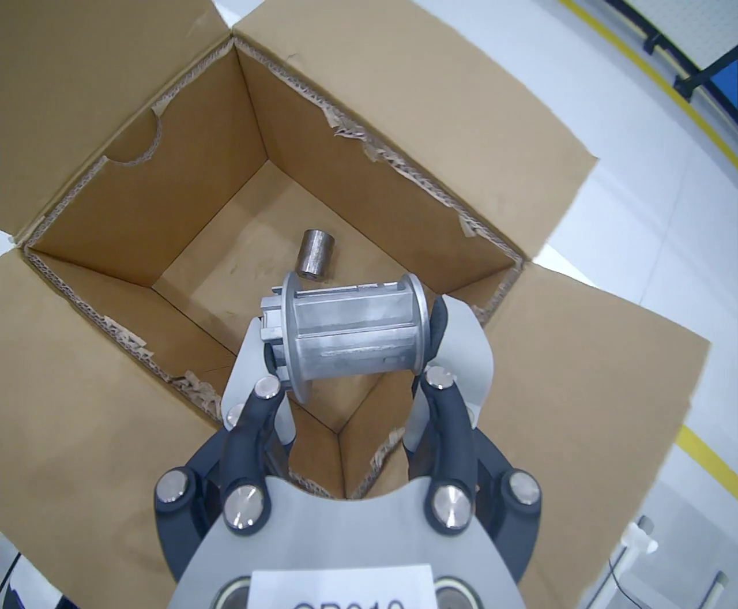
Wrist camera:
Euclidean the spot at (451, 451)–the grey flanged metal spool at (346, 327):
5 cm
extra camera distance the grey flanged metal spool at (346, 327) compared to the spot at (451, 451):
4 cm
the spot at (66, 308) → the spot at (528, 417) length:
30 cm
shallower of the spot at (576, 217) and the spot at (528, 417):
the spot at (528, 417)
